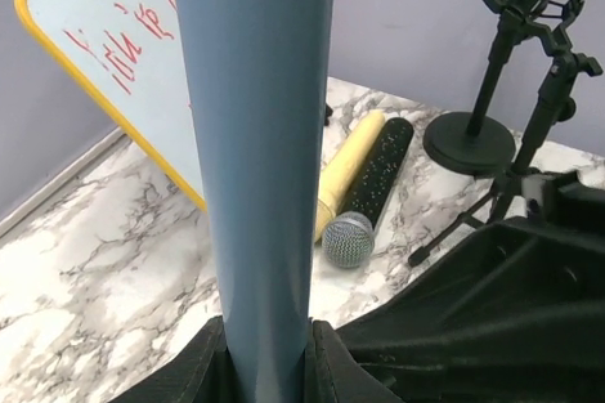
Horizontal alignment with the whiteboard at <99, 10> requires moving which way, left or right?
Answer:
left
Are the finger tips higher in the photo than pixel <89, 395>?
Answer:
yes
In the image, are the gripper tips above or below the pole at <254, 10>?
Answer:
below
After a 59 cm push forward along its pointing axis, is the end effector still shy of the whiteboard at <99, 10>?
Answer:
no
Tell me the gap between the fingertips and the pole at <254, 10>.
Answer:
approx. 103 mm
